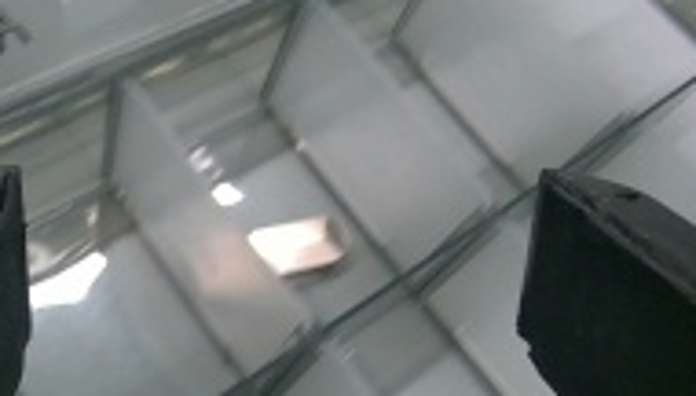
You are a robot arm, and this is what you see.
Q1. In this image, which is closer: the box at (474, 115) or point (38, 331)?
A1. Looks like point (38, 331).

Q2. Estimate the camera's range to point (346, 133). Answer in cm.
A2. It's about 19.0 cm away.

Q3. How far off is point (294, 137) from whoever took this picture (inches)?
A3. Roughly 8.1 in.

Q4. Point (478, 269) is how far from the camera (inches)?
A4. 6.9 in, roughly.

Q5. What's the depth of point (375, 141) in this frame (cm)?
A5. Its depth is about 18.3 cm.

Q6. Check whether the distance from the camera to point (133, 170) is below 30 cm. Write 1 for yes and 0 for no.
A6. 1

